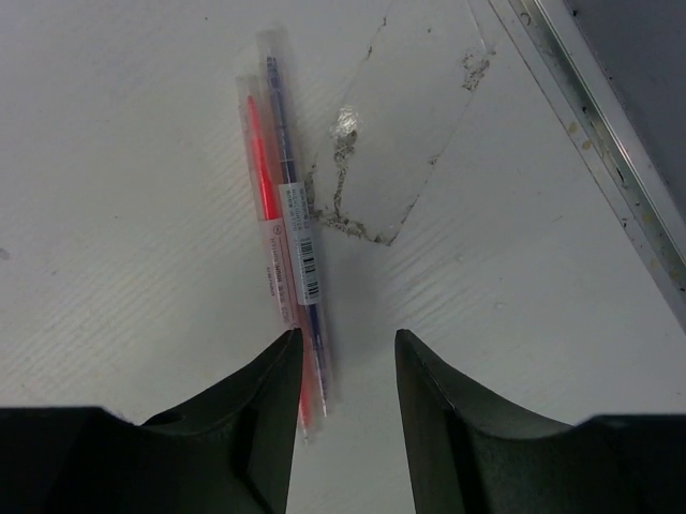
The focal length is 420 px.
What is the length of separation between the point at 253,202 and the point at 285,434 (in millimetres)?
91

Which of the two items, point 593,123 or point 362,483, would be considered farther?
point 362,483

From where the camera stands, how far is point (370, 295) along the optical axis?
17.8 cm

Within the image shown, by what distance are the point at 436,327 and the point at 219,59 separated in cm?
13.7

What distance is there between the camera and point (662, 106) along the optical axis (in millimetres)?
166

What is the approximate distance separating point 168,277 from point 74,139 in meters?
0.062

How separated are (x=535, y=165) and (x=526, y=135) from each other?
0.013m

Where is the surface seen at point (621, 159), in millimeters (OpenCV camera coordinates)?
(113, -44, 175)

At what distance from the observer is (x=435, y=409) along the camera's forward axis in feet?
0.271

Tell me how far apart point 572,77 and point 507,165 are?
0.140 feet

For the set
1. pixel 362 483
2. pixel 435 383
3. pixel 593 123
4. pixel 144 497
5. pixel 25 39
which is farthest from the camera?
pixel 362 483

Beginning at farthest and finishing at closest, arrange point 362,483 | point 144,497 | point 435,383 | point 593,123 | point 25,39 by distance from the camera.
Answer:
point 362,483 > point 593,123 > point 25,39 > point 435,383 > point 144,497

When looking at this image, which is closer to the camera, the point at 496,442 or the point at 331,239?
the point at 496,442

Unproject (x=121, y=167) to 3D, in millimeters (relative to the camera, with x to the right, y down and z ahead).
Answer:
(-88, -37, 160)

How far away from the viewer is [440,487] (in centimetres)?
8.1

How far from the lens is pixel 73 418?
0.123 ft

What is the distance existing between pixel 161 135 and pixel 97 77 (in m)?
0.030

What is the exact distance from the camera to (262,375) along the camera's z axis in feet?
0.333

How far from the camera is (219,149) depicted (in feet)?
0.529

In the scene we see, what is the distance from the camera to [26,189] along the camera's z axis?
0.160 meters

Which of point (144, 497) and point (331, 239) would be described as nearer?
point (144, 497)

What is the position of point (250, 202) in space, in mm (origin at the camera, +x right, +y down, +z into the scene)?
(-40, -24, 167)

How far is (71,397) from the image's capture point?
0.179 m
